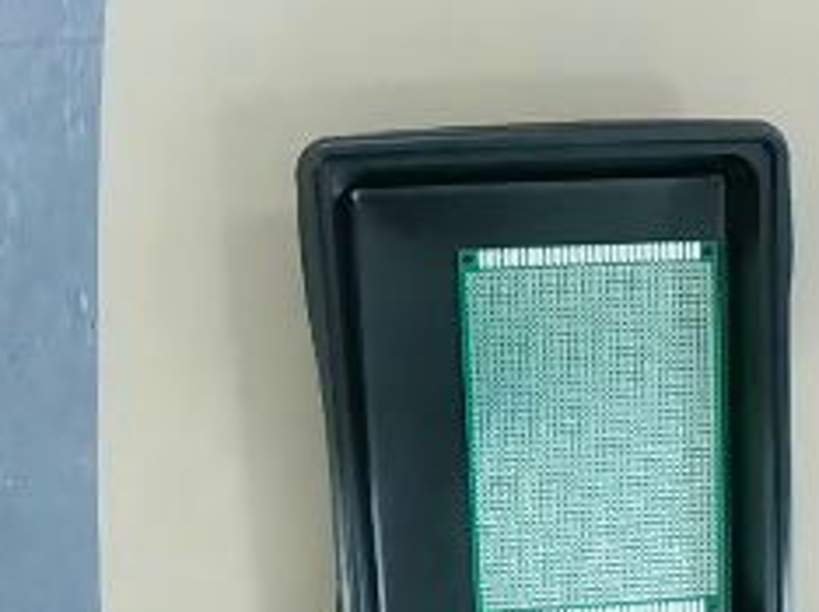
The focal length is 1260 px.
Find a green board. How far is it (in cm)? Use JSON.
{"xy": [593, 344], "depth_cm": 38.1}
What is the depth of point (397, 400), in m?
0.38
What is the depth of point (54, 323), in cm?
122.3
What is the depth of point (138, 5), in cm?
35.4
